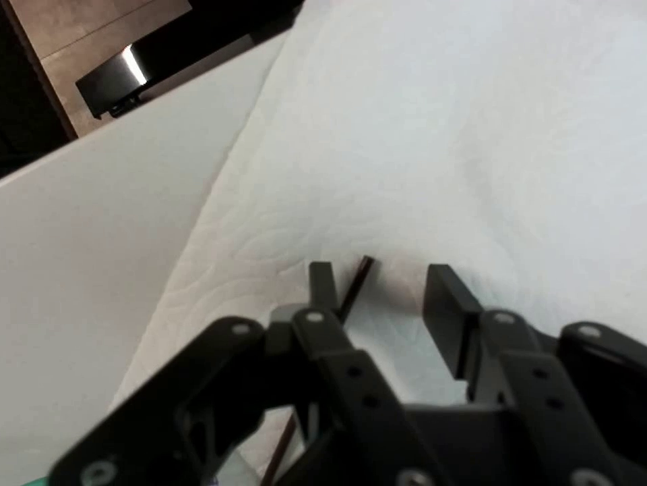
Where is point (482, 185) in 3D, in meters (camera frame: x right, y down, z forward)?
(0.055, -0.020, 0.176)

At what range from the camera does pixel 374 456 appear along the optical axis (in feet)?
0.240

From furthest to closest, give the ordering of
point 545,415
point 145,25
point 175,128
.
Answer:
point 145,25
point 175,128
point 545,415

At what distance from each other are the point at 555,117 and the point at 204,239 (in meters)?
0.129

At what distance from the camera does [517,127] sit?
0.573 feet

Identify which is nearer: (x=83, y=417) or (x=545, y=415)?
(x=545, y=415)

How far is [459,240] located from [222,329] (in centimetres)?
9.7

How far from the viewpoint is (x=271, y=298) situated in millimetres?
178

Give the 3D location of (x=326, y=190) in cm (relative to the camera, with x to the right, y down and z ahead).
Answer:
(0.1, -1.8, 17.5)

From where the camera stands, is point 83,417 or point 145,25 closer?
point 83,417

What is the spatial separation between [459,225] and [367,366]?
0.093 m

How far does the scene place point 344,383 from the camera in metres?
0.093

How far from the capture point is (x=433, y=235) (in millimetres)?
178

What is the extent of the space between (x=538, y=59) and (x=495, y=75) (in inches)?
0.59

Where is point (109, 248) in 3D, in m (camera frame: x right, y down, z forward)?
(-0.078, 0.002, 0.176)

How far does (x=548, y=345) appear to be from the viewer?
129 millimetres

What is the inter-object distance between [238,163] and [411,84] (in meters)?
0.065

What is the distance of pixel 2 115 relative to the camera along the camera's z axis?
3.208 feet

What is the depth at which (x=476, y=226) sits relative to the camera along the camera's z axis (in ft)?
0.583

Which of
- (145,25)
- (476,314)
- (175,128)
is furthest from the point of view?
(145,25)

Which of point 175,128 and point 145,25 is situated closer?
point 175,128

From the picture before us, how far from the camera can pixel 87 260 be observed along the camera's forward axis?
0.578 feet

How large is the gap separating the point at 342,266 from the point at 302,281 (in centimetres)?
1.5
